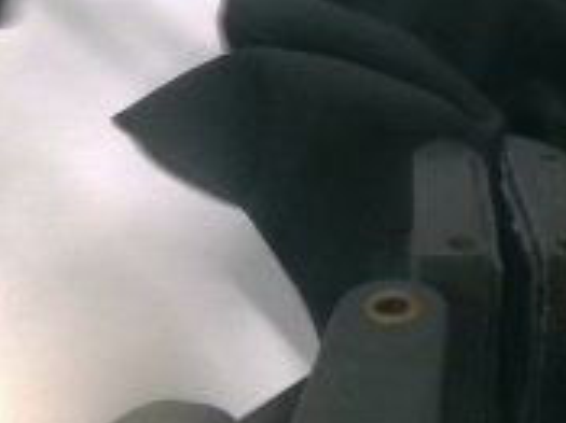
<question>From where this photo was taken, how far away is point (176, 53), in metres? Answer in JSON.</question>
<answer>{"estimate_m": 0.226}</answer>
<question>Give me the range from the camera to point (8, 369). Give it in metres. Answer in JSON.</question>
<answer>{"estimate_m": 0.181}</answer>
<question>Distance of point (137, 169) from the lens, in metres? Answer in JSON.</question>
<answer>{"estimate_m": 0.204}</answer>
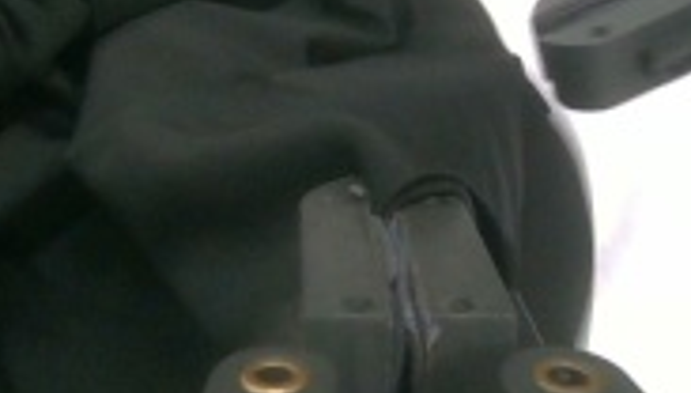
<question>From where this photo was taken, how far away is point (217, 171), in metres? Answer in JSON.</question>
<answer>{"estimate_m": 0.163}</answer>
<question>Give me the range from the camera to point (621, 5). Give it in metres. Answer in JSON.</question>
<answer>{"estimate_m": 0.179}</answer>
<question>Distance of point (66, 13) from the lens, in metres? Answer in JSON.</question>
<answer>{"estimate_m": 0.202}</answer>
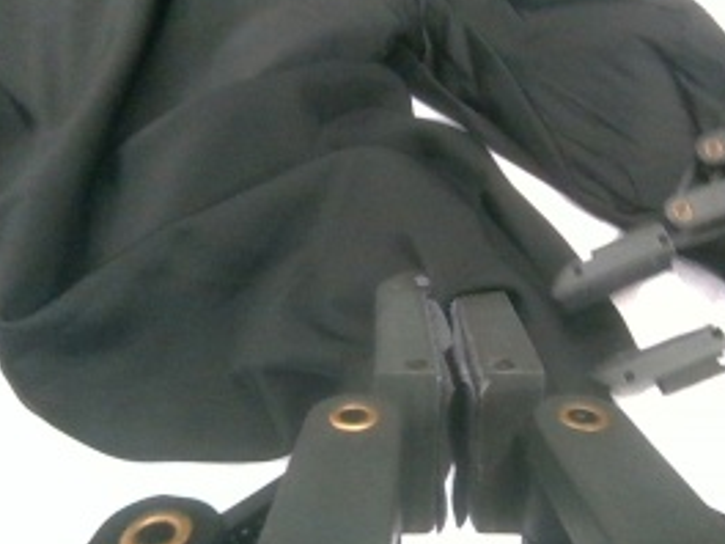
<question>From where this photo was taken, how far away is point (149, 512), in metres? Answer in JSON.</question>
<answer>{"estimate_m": 0.059}</answer>
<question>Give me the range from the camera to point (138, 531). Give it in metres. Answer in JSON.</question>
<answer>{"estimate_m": 0.057}</answer>
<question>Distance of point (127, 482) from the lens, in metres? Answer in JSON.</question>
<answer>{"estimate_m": 0.134}</answer>
